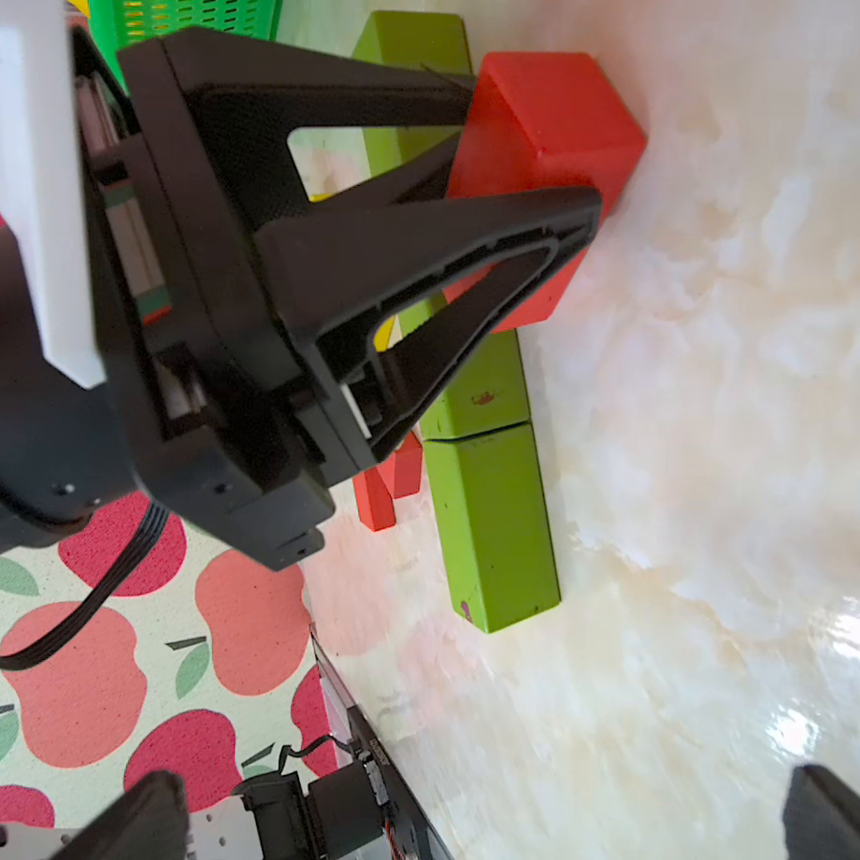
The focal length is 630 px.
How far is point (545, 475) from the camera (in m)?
0.21
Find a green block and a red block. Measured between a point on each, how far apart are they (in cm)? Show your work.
Green block: at (482, 470), depth ≈ 20.3 cm
Red block: at (551, 131), depth ≈ 13.1 cm
Offset in the image plane ≈ 6.9 cm
Depth offset = 20.3 - 13.1 = 7.2 cm
Total distance = √(offset in the image plane² + depth offset²) = √(6.9² + 7.2²) = 10.0 cm
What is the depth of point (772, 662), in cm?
14.1
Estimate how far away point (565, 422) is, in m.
0.19
